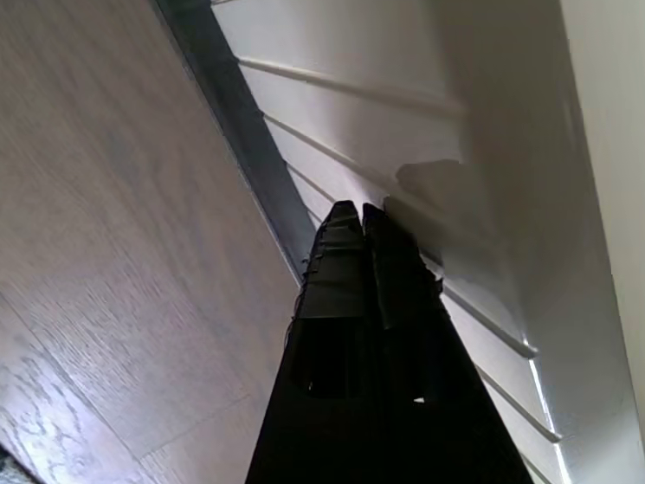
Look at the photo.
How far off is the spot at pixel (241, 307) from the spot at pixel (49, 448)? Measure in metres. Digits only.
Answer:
0.227
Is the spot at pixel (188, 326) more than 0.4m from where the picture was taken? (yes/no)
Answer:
Yes
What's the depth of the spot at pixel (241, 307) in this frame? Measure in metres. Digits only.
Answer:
0.542
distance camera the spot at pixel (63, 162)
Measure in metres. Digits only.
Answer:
0.443
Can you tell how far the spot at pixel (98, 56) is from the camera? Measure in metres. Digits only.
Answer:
0.426
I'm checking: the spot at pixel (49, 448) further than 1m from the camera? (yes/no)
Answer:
No
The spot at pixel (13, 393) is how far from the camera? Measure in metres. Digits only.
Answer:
0.489
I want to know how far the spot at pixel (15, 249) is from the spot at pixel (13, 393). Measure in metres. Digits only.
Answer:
0.138
